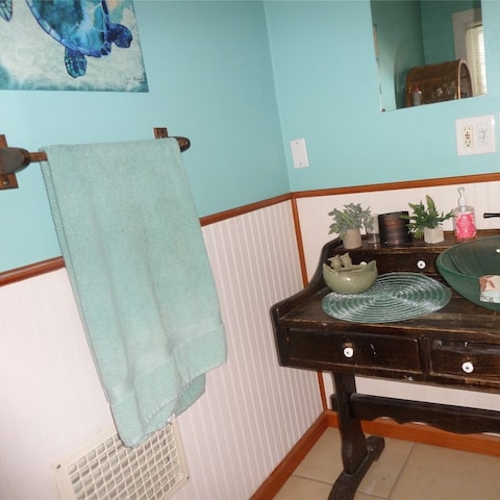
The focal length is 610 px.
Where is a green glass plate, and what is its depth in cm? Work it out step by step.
Pixel: (390, 299)
Edges: (323, 309), (449, 291)
Span in the image = √((449 − 323)² + (309 − 291)²) = 127 px
Actual span ≈ 31.9 cm
Distance = focal length × actual span ÷ span in the image = 610 × 31.9 ÷ 127 = 153.2 cm
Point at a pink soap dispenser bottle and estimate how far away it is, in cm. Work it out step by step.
Pixel: (464, 219)
Edges: (461, 188), (465, 240)
Span in the image = √((465 − 461)² + (240 − 188)²) = 52 px
Actual span ≈ 14.2 cm
Distance = focal length × actual span ÷ span in the image = 610 × 14.2 ÷ 52 = 166.6 cm
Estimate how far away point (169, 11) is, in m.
1.537
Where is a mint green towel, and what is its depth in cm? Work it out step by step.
Pixel: (138, 276)
Edges: (108, 145), (169, 418)
Span in the image = √((169 − 108)² + (418 − 145)²) = 280 px
Actual span ≈ 59.9 cm
Distance = focal length × actual span ÷ span in the image = 610 × 59.9 ÷ 280 = 130.5 cm
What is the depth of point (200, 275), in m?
1.434
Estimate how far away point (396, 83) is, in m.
1.758
